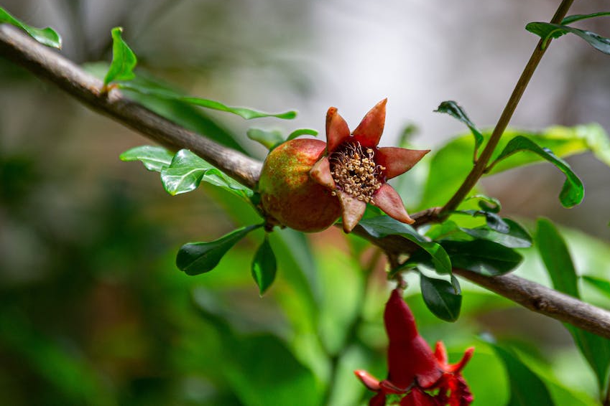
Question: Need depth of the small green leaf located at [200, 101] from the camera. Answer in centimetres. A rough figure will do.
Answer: 27 centimetres

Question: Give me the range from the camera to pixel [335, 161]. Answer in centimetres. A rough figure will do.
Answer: 23 centimetres

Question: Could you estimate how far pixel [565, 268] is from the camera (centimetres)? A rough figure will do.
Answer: 28 centimetres

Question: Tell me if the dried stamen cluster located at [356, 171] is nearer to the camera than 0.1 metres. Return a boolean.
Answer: false

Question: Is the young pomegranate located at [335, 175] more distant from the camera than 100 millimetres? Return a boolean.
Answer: true

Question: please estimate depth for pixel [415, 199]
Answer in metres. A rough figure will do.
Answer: 0.36 metres

